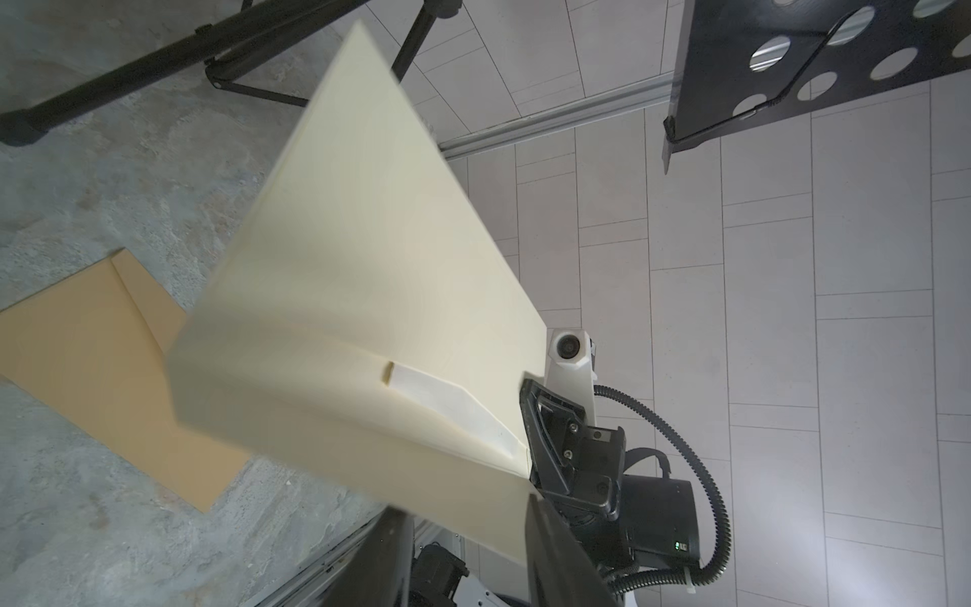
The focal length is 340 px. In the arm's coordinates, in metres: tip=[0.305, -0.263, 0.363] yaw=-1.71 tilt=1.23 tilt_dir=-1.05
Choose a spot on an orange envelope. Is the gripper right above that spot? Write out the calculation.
Orange envelope: at (86, 338)
Where the gripper would land: (16, 432)
Gap right in the image ≈ 0.025 m
Gap up in the image ≈ 0.064 m
Image right, in the arm's axes = (cos(yaw), sin(yaw)) = (cos(-1.71), sin(-1.71)) = (-0.139, -0.990)
Image up, in the arm's axes = (-sin(yaw), cos(yaw)) = (0.990, -0.139)
Move = gap right × image right + gap up × image up = 0.025 × (-0.139, -0.990) + 0.064 × (0.990, -0.139) = (0.060, -0.034) m
New position = tip + move = (0.305, -0.263) + (0.060, -0.034) = (0.365, -0.297) m
Length of the move = √(0.060² + (-0.034)²) = 0.069 m
Lined up (within 0.02 m)? 0.069 ≥ 0.02, so no
